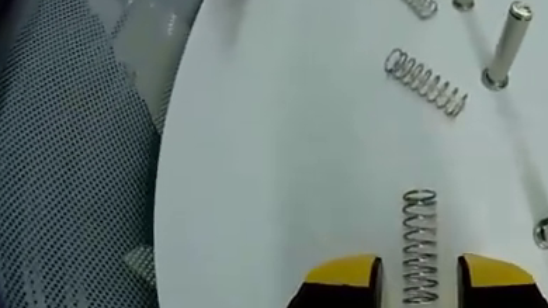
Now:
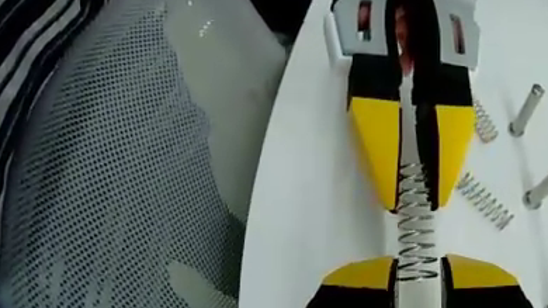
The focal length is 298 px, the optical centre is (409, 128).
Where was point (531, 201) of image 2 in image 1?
[494, 80]
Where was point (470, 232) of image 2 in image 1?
[413, 124]
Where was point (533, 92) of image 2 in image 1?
out of view
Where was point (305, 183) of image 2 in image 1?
[218, 103]
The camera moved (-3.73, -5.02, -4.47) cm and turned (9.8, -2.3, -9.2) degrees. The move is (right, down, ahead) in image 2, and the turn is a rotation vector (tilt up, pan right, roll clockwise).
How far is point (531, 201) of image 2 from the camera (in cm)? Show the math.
In image 1: (494, 80)
Lens distortion: too large to triangulate
Depth by eye ≈ 21.8 cm
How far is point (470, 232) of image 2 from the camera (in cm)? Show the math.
In image 1: (413, 124)
Lens distortion: too large to triangulate
Depth by eye ≈ 20.6 cm
